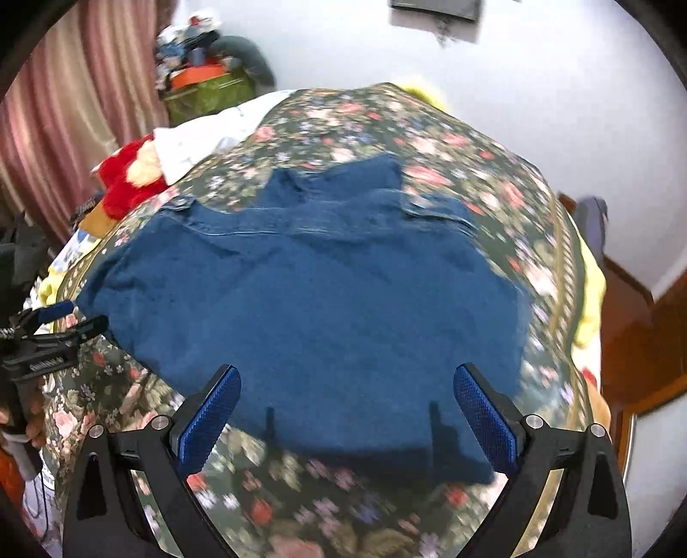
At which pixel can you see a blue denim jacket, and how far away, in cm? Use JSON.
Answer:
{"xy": [326, 308], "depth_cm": 22.8}

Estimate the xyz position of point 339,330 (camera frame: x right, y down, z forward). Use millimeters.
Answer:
(-6, 35, 220)

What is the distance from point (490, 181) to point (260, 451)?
472 millimetres

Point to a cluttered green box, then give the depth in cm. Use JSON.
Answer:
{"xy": [206, 89], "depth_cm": 97.8}

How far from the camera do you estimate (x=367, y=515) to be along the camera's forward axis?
0.454 ft

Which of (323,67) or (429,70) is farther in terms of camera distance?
(323,67)

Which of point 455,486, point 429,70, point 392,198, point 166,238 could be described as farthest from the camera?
point 429,70

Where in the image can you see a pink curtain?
(85, 94)

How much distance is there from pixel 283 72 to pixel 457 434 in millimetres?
1808

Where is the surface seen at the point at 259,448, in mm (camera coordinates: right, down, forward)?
(-70, 127, 175)

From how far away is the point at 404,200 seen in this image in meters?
0.23

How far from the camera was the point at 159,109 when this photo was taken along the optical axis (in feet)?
3.46

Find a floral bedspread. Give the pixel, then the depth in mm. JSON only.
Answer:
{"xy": [484, 171], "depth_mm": 398}

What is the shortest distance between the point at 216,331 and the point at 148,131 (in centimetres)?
179.0

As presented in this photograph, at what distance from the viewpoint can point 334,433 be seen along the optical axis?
6.89 inches

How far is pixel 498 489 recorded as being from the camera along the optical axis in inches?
5.69

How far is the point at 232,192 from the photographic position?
37.4 cm

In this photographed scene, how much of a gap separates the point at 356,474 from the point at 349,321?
12.6 cm

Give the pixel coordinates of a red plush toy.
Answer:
(129, 171)

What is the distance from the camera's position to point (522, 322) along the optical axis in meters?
0.18

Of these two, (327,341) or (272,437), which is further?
(327,341)

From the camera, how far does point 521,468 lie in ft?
0.15
